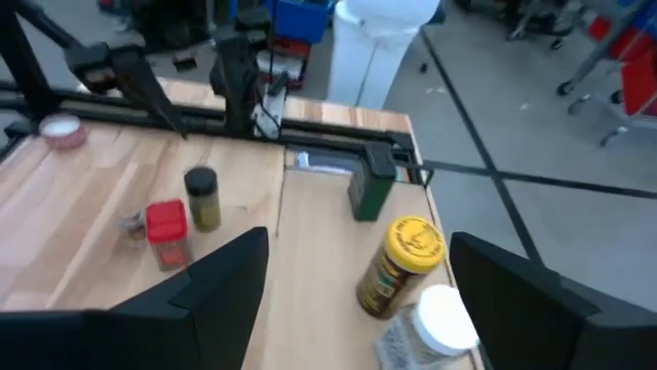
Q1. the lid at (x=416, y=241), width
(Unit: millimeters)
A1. 46 millimeters

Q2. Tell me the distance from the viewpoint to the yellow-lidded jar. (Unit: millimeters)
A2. 254 millimeters

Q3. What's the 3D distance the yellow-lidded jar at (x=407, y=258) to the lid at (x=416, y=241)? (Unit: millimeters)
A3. 18 millimeters

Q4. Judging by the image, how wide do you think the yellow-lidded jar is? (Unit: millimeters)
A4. 41 millimeters

